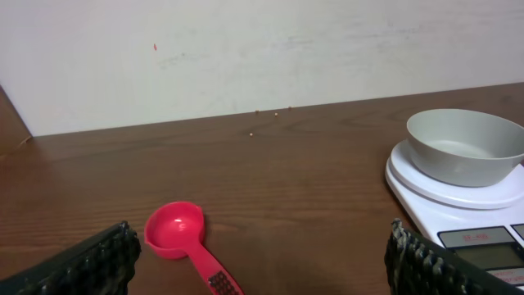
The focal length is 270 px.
L/R offset to the white scale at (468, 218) from the tips? Use a full sentence. I need to move sideways to line up with the white scale, and the move is 21.1 cm right.
What's the lateral misalignment of the scoop at (173, 232) relative to the jaws? Use a full sentence. Relative to the jaws, the side-to-side position of the scoop at (173, 232) is 10.5 cm left.
is the bowl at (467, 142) on the gripper's right side
Reply YES or NO. YES
I'd like the distance from the camera to the bowl. Use a full sentence. The bowl has a depth from the camera of 34.3 cm.
